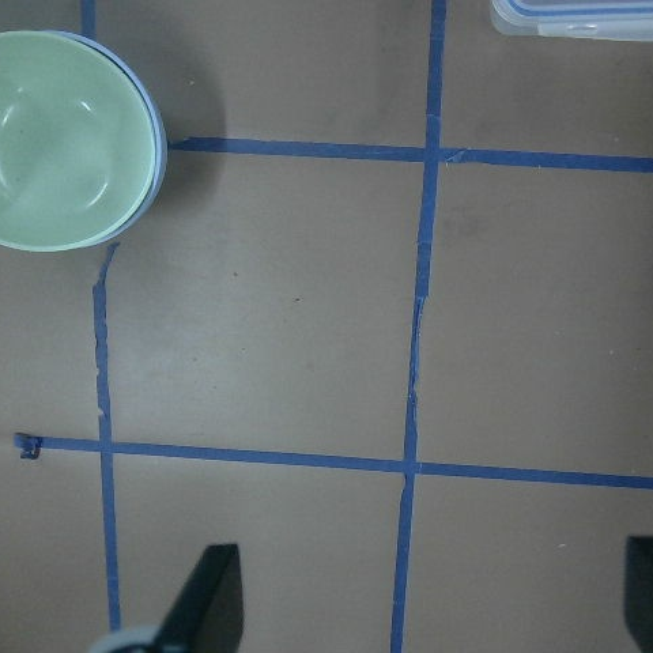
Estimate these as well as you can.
[INFO] fingertips to the green bowl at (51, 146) along approach axis: 30.8 cm
[INFO] the green bowl side-to-side offset from the jaws: left: 24.9 cm
[INFO] Camera frame vertical offset sign from the tool axis for the green bowl: up
